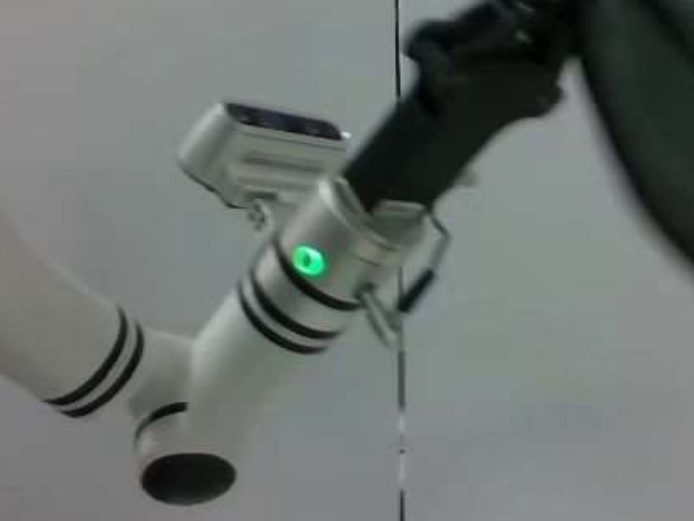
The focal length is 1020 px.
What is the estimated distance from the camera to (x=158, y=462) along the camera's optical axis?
500mm

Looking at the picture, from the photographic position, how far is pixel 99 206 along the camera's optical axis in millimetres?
746

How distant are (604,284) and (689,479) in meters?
0.162

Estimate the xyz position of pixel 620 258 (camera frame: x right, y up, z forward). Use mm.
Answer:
(204, 1, 756)

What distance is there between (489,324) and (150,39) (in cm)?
31.8

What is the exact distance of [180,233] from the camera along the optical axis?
0.747 meters

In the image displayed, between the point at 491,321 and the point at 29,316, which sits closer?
the point at 29,316

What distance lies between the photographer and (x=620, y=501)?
76.3cm

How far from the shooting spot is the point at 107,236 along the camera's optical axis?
0.747 meters

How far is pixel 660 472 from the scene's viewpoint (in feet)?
2.503

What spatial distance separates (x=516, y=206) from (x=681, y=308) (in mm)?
147

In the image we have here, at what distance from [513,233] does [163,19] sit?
0.293 metres

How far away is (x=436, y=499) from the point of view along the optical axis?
29.95 inches

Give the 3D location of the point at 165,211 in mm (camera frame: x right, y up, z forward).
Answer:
(-129, 35, 746)

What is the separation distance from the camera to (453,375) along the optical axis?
0.757 meters

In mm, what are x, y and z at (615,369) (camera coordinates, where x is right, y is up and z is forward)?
(201, -82, 760)

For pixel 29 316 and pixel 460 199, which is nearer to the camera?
pixel 29 316

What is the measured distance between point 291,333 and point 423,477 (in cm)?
32.2

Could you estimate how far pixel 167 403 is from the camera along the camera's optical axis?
50.1cm

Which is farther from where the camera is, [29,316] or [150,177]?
[150,177]

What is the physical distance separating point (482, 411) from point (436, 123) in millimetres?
393
